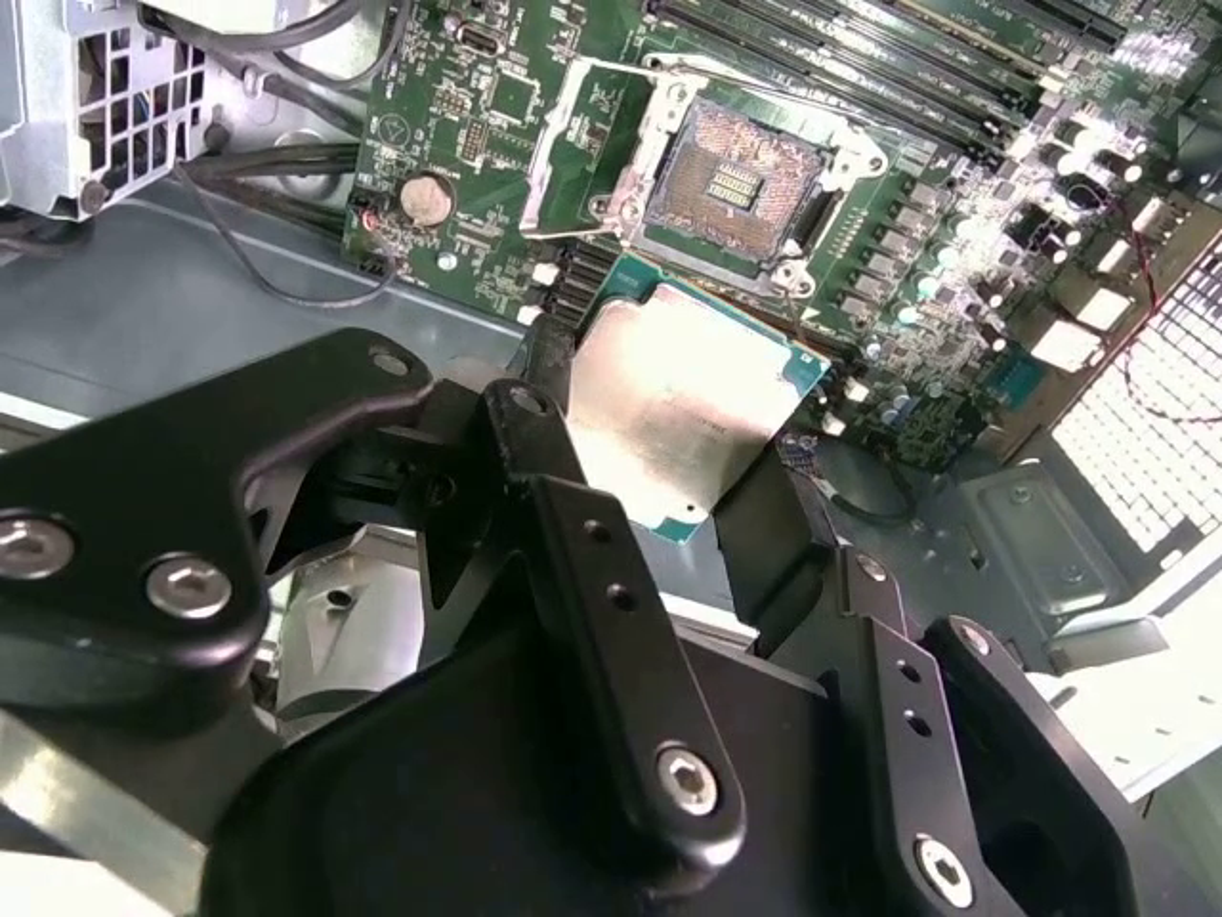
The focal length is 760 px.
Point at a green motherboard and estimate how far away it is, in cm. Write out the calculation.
Pixel: (884, 176)
Edge pixels: (346, 234), (1165, 234)
Size in pixels = 1165 - 346 = 819 px
Physical size ≈ 32.7 cm
Distance = focal length × physical size / size in pixels = 760 × 32.7 / 819 = 30.3 cm
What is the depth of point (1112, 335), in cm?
30.2
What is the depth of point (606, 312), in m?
0.136
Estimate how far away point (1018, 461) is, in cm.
32.9
